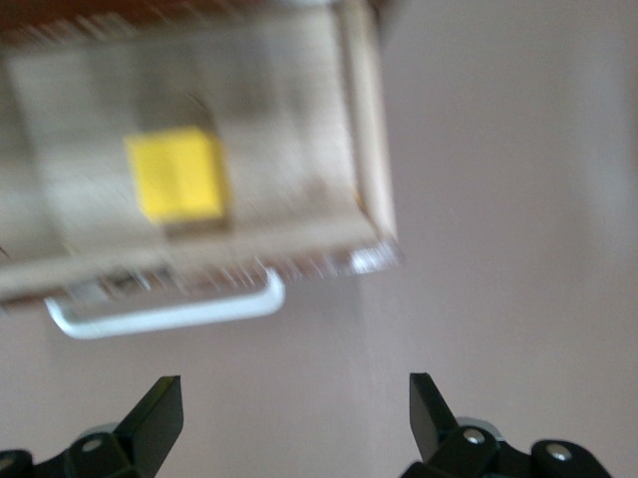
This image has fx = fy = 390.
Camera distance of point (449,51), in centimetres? approximately 40 cm
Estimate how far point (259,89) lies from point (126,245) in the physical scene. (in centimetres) approximately 16 cm
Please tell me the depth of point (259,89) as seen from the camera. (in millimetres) approximately 280 mm
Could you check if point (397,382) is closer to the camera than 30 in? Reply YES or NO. YES
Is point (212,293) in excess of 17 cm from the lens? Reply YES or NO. YES
